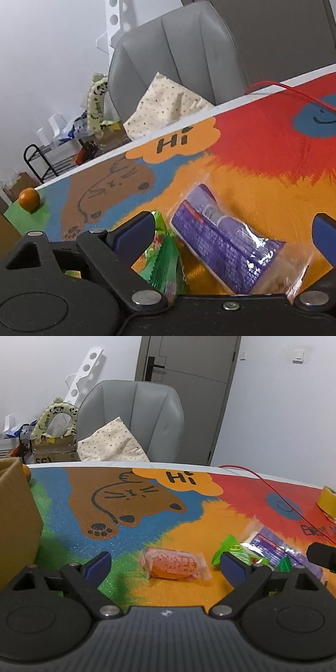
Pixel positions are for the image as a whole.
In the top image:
At what distance from the camera does the small orange fruit at pixel x=29, y=199 appear? I need it in mm. A rough figure will do. Reply in plain English.
Relative to the camera, the small orange fruit at pixel x=29, y=199 sits at a depth of 471 mm.
How far does the camera sit from the point at x=112, y=144? I need it in mm. A rough figure will do. Reply in plain English.
The depth of the point at x=112, y=144 is 1791 mm.
Any idea how far the small orange fruit at pixel x=29, y=199 is from the point at x=207, y=135? I need it in mm. A rough figure will do. Reply in plain English.
distance from the small orange fruit at pixel x=29, y=199 to the point at x=207, y=135 is roughly 336 mm
For this photo, is the green packet at pixel x=164, y=258 or the point at x=325, y=186 closer to the camera? Reply in plain English.
Between the green packet at pixel x=164, y=258 and the point at x=325, y=186, the lens is nearest to the green packet at pixel x=164, y=258.
What's the camera's distance to the purple packet at pixel x=223, y=240? I need it in mm. A rough figure will do. Reply in plain English.
Measured from the camera, the purple packet at pixel x=223, y=240 is 181 mm away.
Which is farther from the spot the photo was taken from, the point at x=207, y=135 or the point at x=94, y=136? Reply in plain English.
Ranking the point at x=207, y=135 and the point at x=94, y=136 by depth, the farther comes out as the point at x=94, y=136.
depth of the point at x=64, y=318
I need it in mm. A rough figure will do. Reply in plain English.
In this image, the depth of the point at x=64, y=318 is roughly 52 mm.
So how far away from us is the point at x=204, y=63 in this picture? I need it in mm. A rough figure will do. Reply in plain English.
Looking through the camera, the point at x=204, y=63 is about 879 mm away.
